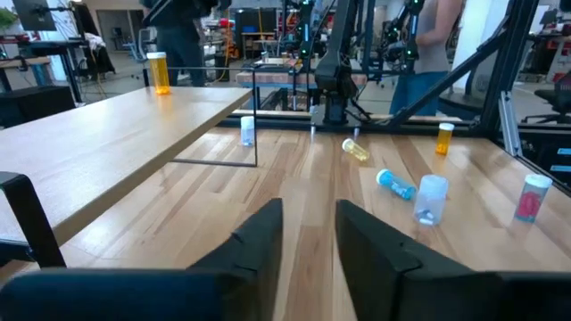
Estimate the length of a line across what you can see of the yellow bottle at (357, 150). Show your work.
True span ≈ 6.3 cm
Opposite edges: (343, 141), (368, 158)
Span in the image = √((368 − 343)² + (158 − 141)²) = 30 px
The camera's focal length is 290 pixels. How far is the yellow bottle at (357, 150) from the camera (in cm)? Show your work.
Depth = focal length × true span / span in the image = 290 × 6.3 / 30 = 60.9 cm
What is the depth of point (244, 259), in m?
0.06
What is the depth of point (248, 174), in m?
0.53
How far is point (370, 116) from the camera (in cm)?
81.0
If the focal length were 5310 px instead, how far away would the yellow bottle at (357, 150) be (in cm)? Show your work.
Depth = focal length × true span / span in the image = 5310 × 6.3 / 30 = 1115.1 cm
